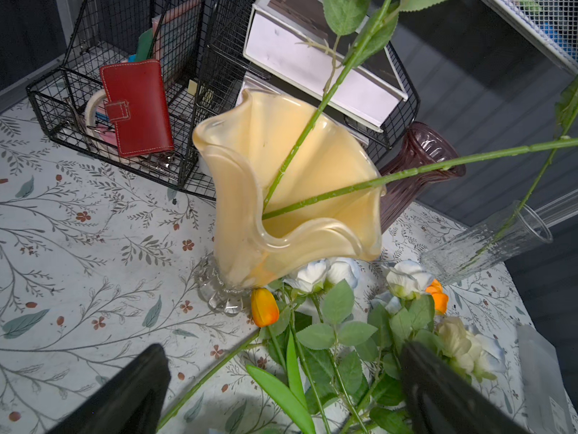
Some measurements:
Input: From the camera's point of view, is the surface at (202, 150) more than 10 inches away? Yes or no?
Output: No
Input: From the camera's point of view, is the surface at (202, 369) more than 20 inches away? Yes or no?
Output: No
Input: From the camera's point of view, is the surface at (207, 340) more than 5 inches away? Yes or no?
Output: Yes
